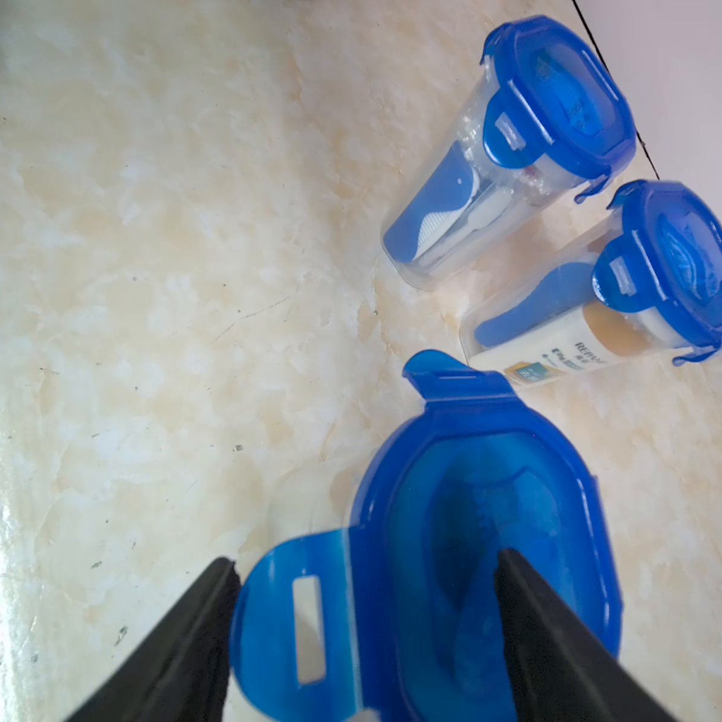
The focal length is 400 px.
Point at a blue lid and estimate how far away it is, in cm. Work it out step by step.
Position in the image: (559, 98)
Edges: (493, 31), (599, 190)
Span in pixels = √((599 - 493)² + (190 - 31)²) = 191 px
Physical span ≈ 8.7 cm
Depth = focal length · physical span / span in pixels = 400 · 8.7 / 191 = 18.2 cm
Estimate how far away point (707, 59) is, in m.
0.49
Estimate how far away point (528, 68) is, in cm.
18.8
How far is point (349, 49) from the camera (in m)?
0.35
